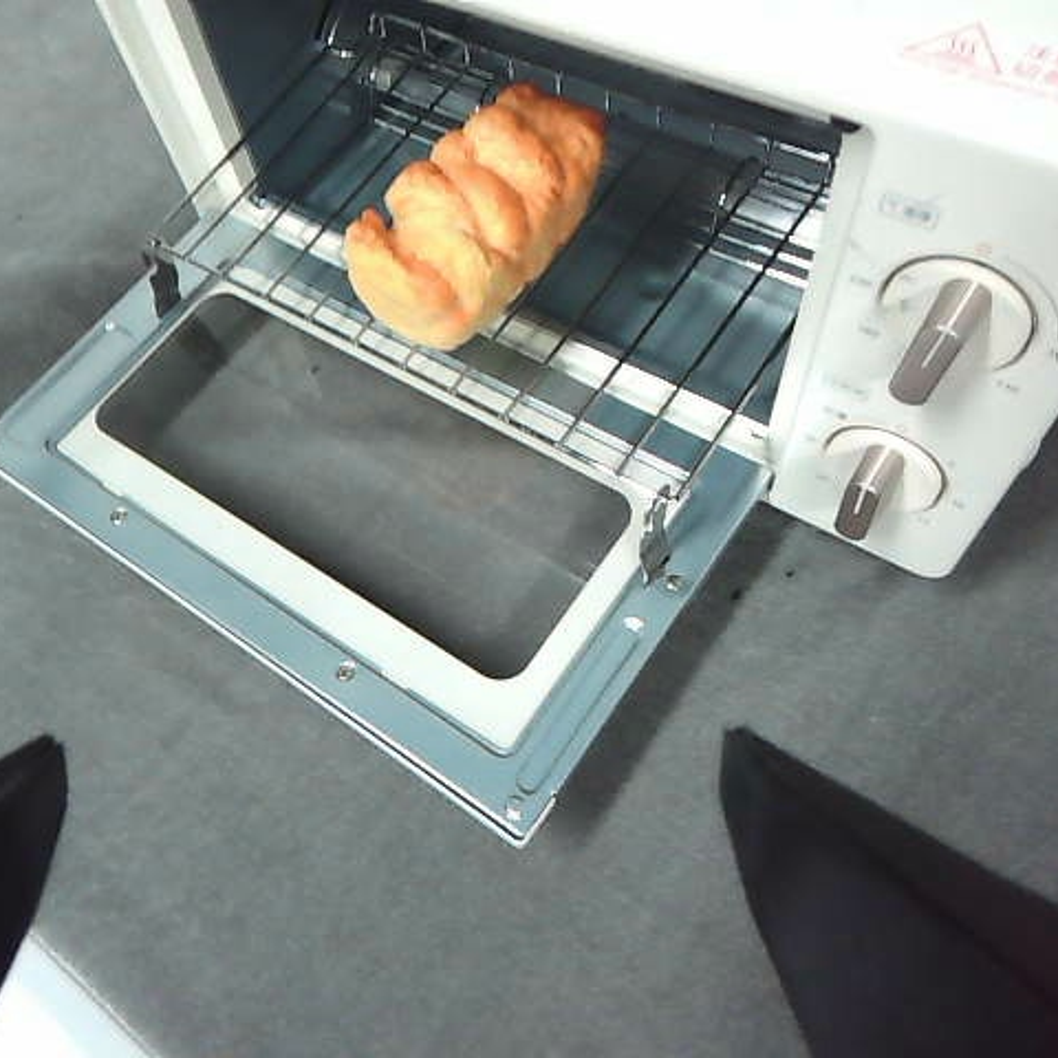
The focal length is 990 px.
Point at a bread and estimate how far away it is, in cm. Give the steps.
Position in the image: (486, 210)
Endpoints: (378, 315), (585, 108)
Apparent size = √((585 − 378)² + (315 − 108)²) = 293 px
Physical size ≈ 10.5 cm
Depth = focal length × physical size / apparent size = 990 × 10.5 / 293 = 35.5 cm
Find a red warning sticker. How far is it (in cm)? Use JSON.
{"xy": [970, 54], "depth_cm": 22.3}
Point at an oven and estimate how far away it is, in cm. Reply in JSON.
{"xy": [450, 596], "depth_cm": 41.2}
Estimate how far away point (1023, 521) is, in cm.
38.0
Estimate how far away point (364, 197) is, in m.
0.479
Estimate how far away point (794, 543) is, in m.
0.395
